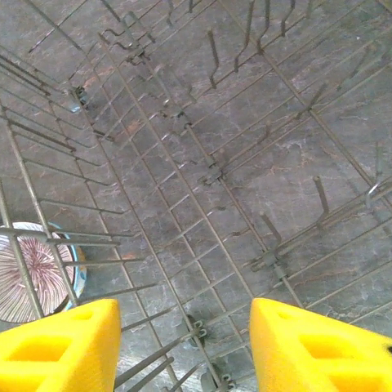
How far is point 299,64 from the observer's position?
1.171 ft

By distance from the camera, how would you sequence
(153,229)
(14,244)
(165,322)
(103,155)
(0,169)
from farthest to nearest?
(0,169) → (103,155) → (153,229) → (165,322) → (14,244)

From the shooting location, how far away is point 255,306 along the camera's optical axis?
0.09 metres

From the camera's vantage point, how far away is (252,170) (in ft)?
1.16

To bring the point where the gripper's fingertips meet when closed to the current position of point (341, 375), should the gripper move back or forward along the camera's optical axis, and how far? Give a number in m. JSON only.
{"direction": "back", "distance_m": 0.035}

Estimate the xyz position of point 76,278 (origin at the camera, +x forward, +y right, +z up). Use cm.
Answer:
(36.7, -14.0, -9.7)

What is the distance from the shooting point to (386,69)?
0.33m

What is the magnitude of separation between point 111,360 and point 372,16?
0.40 m

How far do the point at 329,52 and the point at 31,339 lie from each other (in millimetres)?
381

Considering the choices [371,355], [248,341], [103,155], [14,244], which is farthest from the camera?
[103,155]

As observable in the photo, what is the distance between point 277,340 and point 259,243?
26.9cm

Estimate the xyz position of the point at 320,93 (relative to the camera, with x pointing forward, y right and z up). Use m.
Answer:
(0.339, 0.131, 0.108)

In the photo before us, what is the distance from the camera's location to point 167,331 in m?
0.36

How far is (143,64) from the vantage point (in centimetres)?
43.0

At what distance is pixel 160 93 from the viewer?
0.41 metres

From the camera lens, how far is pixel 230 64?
387mm

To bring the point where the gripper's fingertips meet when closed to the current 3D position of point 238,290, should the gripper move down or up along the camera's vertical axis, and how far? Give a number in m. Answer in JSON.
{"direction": "down", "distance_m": 0.065}

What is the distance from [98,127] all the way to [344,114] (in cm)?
30.9

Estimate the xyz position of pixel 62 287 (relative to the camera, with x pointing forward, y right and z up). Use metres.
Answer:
(0.387, -0.165, -0.112)

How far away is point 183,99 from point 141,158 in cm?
9.1

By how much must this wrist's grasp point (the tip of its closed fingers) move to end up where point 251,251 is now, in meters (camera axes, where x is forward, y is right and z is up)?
(0.247, 0.061, -0.024)

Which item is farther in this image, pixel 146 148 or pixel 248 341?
pixel 146 148

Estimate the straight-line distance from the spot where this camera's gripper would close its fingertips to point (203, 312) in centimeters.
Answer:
26.8

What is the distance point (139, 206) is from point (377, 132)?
272mm

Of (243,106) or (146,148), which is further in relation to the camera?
(146,148)

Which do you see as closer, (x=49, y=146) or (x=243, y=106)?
(x=243, y=106)

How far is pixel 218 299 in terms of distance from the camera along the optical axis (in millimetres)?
337
